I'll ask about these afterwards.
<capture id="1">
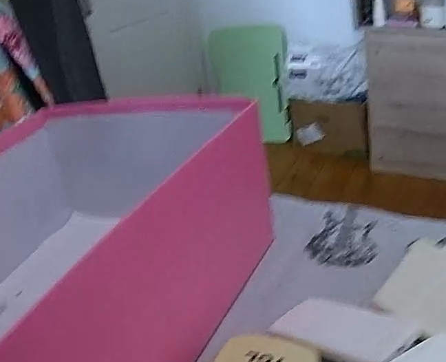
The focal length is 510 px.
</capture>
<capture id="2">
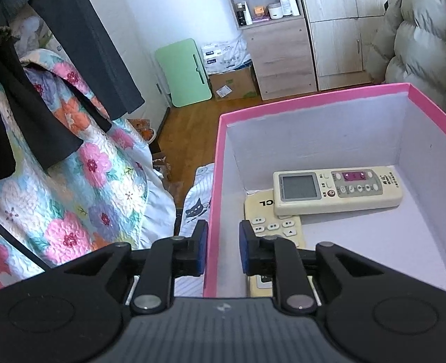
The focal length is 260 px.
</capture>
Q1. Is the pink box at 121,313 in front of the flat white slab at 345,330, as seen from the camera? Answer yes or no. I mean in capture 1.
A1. yes

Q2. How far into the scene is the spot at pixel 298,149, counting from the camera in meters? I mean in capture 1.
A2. 2.42m

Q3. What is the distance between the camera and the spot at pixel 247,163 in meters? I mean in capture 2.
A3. 0.27m

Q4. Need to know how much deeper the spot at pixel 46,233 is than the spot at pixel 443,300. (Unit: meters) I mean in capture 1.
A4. 0.19m

